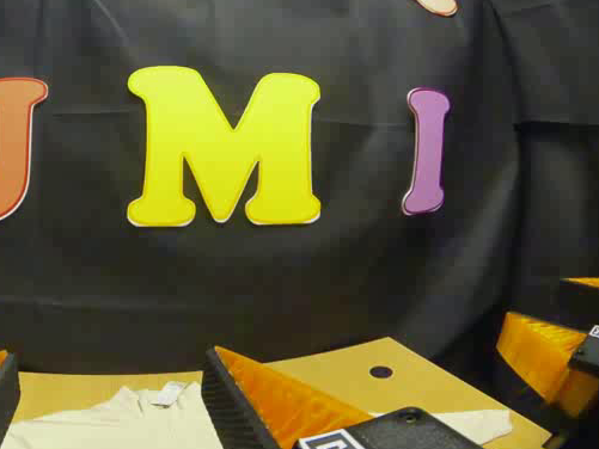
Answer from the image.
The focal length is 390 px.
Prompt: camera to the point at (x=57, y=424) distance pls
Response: It's 41.6 cm away.

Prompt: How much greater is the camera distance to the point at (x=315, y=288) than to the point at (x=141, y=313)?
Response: About 14.5 cm.

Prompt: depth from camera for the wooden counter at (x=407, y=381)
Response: The camera is 73.3 cm from the wooden counter at (x=407, y=381).

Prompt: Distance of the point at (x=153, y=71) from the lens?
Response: Maybe 54.3 cm.

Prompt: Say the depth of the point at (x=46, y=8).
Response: It's roughly 44.8 cm from the lens.

